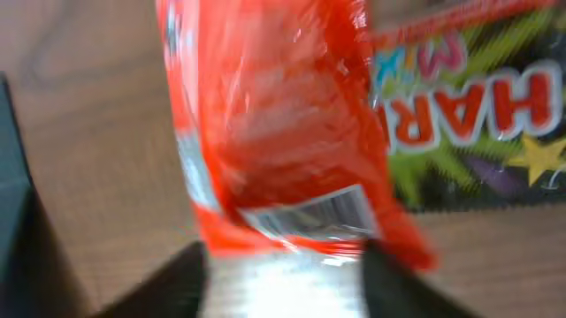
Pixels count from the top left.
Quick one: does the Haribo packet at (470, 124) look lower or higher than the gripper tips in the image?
higher
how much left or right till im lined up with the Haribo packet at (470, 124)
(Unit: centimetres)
7.0 centimetres to the right
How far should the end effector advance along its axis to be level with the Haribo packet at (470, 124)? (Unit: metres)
~0.030 metres
